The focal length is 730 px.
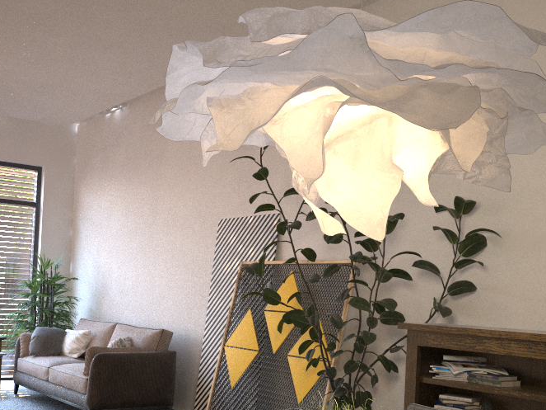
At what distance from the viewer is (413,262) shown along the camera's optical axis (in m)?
5.13

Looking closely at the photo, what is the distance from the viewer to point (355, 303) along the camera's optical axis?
458 cm

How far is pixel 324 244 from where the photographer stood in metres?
5.87

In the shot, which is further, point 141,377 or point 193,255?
point 193,255

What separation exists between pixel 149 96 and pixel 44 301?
280cm

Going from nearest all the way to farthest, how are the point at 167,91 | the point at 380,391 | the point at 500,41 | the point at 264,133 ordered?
the point at 500,41, the point at 167,91, the point at 264,133, the point at 380,391

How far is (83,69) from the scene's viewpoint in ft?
23.8

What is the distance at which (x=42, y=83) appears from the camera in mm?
7793

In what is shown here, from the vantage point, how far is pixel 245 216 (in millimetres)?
6787

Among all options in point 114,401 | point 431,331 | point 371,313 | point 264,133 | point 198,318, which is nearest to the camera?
point 264,133

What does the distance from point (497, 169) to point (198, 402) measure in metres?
5.31

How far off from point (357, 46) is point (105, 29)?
5.05m

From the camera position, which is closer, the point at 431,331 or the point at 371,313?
the point at 431,331

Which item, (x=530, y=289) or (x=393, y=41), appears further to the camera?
(x=530, y=289)

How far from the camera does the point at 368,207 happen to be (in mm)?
1757

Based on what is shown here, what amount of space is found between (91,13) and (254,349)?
2982 millimetres

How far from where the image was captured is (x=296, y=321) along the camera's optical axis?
5177 millimetres

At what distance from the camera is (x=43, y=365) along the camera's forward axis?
7644 mm

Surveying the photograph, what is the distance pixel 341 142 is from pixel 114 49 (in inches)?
209

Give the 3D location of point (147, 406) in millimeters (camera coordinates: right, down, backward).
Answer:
(-1221, 1957, -6919)

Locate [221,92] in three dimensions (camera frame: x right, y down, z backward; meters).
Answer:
(-0.13, -0.28, -1.90)

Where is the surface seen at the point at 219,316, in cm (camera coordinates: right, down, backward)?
(-50, 104, -678)

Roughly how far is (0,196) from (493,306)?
7.20m
